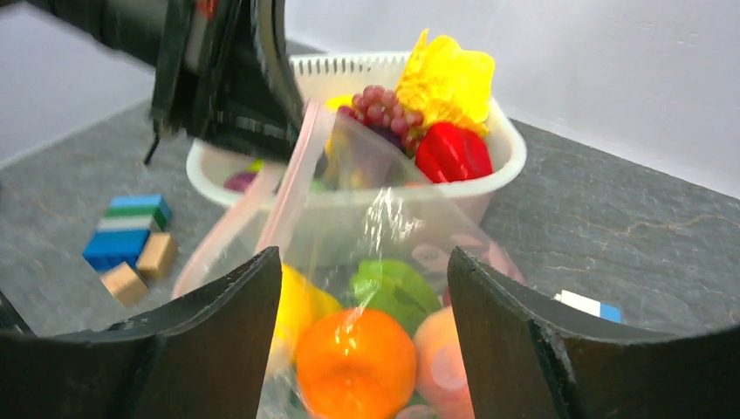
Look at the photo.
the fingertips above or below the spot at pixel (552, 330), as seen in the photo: above
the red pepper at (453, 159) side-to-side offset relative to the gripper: right: 8.8 cm
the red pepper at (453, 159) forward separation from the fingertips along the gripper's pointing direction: 20.0 cm
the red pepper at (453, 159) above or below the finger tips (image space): above
